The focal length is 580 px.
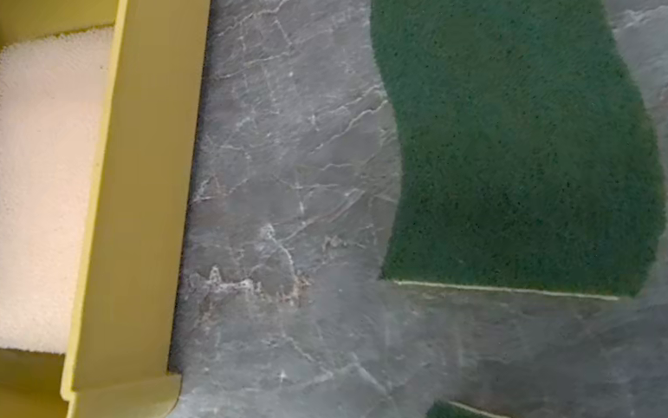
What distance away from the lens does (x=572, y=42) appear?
17.3 centimetres

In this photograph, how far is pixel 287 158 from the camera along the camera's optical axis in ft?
0.707

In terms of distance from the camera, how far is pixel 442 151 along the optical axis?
176 millimetres

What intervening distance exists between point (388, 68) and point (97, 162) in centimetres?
9.4

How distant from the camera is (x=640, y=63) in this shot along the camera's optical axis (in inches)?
7.55

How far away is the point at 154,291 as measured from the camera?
19.6 cm

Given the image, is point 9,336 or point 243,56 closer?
point 9,336

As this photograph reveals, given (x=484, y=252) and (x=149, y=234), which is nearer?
(x=484, y=252)

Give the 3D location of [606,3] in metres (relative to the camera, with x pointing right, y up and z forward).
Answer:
(0.086, 0.062, 0.197)

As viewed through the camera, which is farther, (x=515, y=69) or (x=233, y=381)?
(x=233, y=381)

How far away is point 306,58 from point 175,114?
0.177 feet

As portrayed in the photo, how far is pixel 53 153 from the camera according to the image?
206 millimetres

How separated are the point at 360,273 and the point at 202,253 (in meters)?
0.061

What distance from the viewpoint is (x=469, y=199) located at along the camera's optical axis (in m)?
0.172

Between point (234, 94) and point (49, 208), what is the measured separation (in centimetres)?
8.1

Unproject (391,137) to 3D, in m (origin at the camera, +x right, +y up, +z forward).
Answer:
(0.018, 0.024, 0.207)

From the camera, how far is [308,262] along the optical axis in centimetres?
20.6
